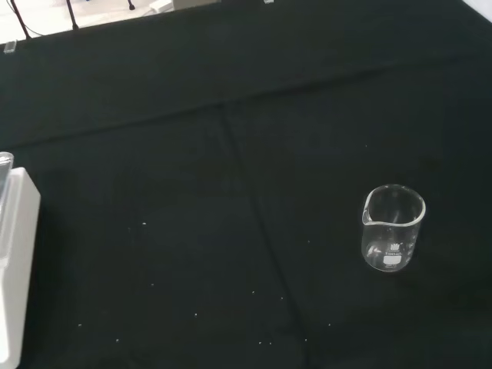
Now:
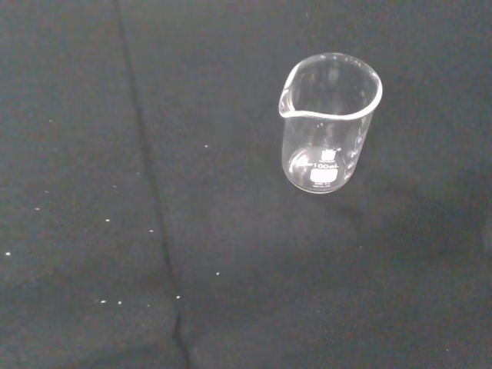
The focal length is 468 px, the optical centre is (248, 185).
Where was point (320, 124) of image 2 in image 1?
[389, 229]
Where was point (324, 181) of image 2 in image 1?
[392, 263]
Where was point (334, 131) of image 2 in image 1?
[397, 232]
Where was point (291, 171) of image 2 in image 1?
[368, 256]
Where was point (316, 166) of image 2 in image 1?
[387, 254]
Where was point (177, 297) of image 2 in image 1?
[305, 339]
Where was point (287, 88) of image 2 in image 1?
[366, 208]
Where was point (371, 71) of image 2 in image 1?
[418, 196]
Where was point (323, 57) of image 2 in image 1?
[386, 186]
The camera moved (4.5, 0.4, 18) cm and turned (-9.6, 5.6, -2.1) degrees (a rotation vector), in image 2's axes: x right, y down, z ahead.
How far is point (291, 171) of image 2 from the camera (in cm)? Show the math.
Match in image 1: (368, 256)
Lens distortion: small
With the camera's turn undone = (368, 256) rotated by (9.6, -5.6, 2.1) degrees = (318, 180)
Disparity in x = 318 - 291 = 27 px
Pixels from centre = 318 - 248 = 70 px
Depth = (focal length * move right - pixels from centre * move ahead) / disparity = (468 * 4.5 - 70 * 18) / 27 = (2106 - 1260) / 27 = 846 / 27 = 31.3 cm
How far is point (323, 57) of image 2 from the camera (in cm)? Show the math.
Match in image 1: (386, 186)
Lens distortion: small
With the camera's turn undone = (386, 186) rotated by (9.6, -5.6, 2.1) degrees = (340, 112)
Disparity in y = 112 - 57 = 55 px
Pixels from centre = 112 - 185 = -73 px
Depth = (focal length * move down - pixels from centre * move ahead) / disparity = (468 * 0.4 - (-73) * 18) / 55 = (187.2 - (-1314)) / 55 = 1501.2 / 55 = 27.3 cm
